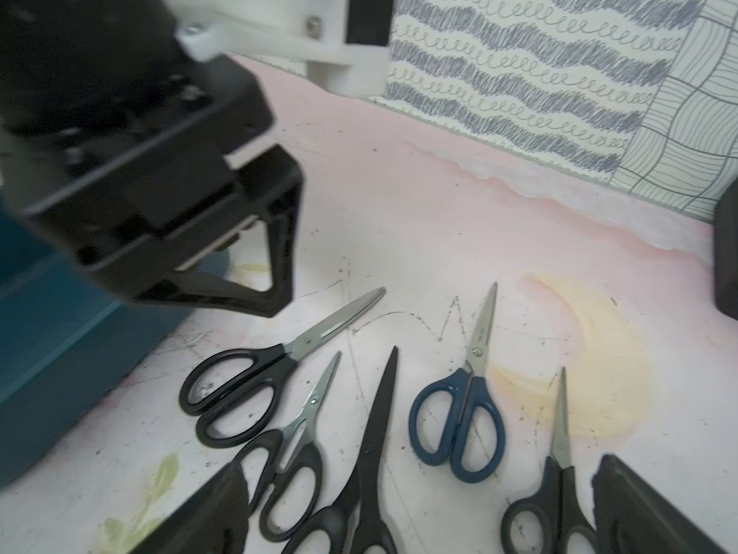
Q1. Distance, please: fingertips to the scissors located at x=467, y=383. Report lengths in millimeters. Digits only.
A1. 188

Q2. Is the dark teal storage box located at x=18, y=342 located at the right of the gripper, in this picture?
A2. No

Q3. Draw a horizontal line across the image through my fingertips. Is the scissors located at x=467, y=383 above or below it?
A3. Above

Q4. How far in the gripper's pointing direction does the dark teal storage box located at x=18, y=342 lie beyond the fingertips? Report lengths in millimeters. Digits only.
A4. 153

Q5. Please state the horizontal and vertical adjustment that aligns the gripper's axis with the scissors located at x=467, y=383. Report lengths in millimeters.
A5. right 36, down 108

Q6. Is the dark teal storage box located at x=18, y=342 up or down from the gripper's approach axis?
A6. down

